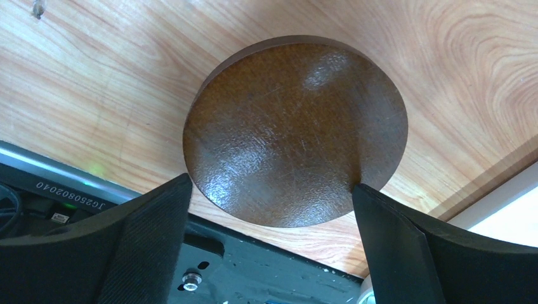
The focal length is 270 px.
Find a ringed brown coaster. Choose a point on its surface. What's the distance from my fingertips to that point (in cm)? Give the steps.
Where the fingertips would meet: at (272, 188), depth ≈ 14.9 cm
Ringed brown coaster: at (295, 129), depth ≈ 12.6 cm
Ahead = object depth - fingertip depth = 12.6 - 14.9 = -2.3 cm
Right of the fingertips ≈ 1.1 cm
Down from the fingertips ≈ -3.0 cm
Total distance = sqrt(ahead^2 + right^2 + down^2) = sqrt((-2.3)^2 + 1.1^2 + (-3.0)^2) = 3.9 cm
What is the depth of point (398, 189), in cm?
17.0
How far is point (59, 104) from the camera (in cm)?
12.7
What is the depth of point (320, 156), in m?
0.135
